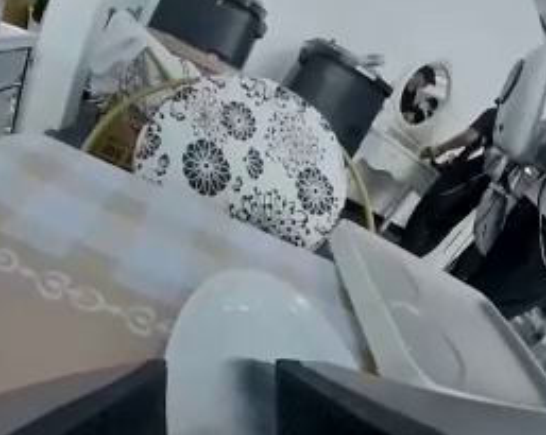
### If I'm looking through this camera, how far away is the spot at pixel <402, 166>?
2433 millimeters

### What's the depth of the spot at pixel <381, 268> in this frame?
347 millimeters

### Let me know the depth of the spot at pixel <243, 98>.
600 millimeters

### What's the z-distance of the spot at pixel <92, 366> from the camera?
122 millimeters

